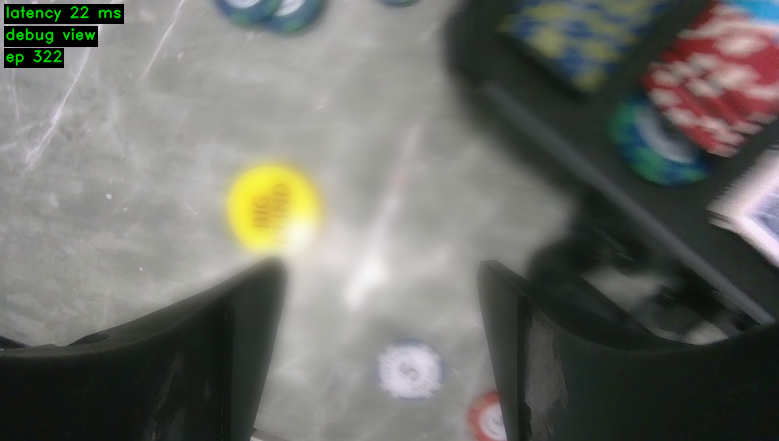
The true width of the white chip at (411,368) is 0.04 m.
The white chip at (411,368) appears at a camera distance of 0.23 m.
